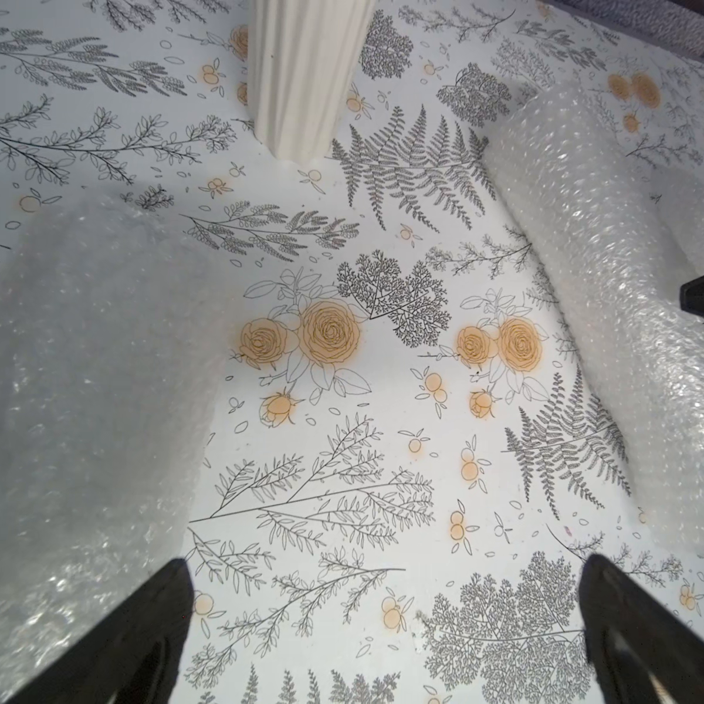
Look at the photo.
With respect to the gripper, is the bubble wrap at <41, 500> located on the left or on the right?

To line up with the bubble wrap at <41, 500>, the gripper must shift left.

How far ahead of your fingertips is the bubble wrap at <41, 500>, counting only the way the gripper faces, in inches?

The gripper's remaining advance to be level with the bubble wrap at <41, 500> is 1.3 in.

